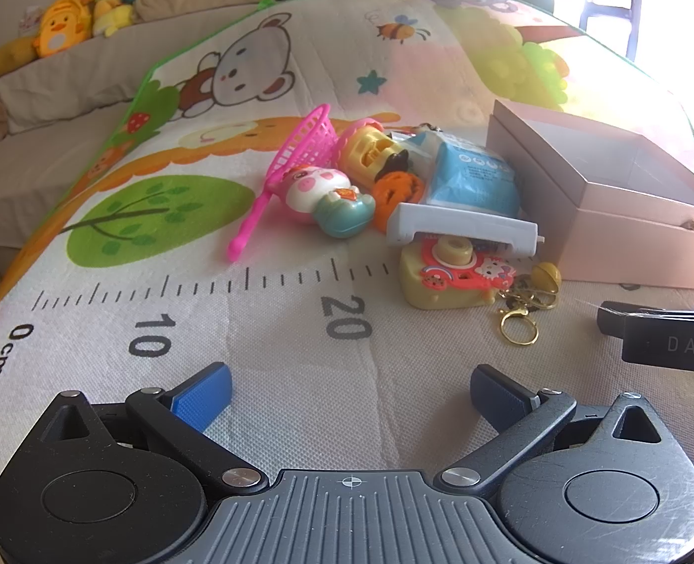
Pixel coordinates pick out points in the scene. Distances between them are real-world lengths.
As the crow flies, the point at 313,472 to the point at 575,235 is 0.20m.
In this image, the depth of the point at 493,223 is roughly 0.18m.
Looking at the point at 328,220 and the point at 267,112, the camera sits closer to the point at 328,220.
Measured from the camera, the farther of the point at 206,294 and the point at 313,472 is the point at 206,294.
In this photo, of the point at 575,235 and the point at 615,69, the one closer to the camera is the point at 575,235.
